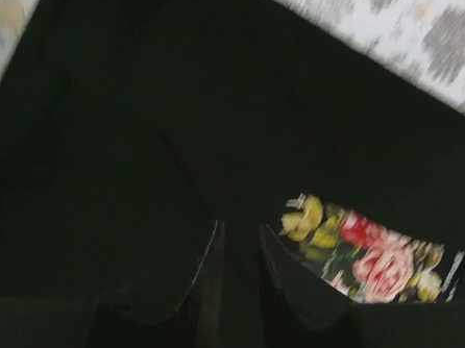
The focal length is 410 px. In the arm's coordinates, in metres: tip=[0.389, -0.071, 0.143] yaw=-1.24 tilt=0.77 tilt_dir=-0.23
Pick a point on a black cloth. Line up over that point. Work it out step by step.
Black cloth: pixel (167, 102)
Going straight down, the gripper lands at: (148, 166)
Error right in the image ~ 0.014 m
Error up in the image ~ 0.040 m
Image right, in the arm's axes = (cos(yaw), sin(yaw)) = (cos(-1.24), sin(-1.24)) = (0.325, -0.946)
Image up, in the arm's axes = (-sin(yaw), cos(yaw)) = (0.946, 0.325)
Move = error right * image right + error up * image up = 0.014 * (0.325, -0.946) + 0.040 * (0.946, 0.325) = (0.042, 0.000) m
New position = tip + move = (0.389, -0.071) + (0.042, 0.000) = (0.431, -0.071) m
Length of the move = sqrt(0.042**2 + 0.000**2) = 0.042 m
Lined up before moving (within 0.02 m)? 0.042 >= 0.02, so no
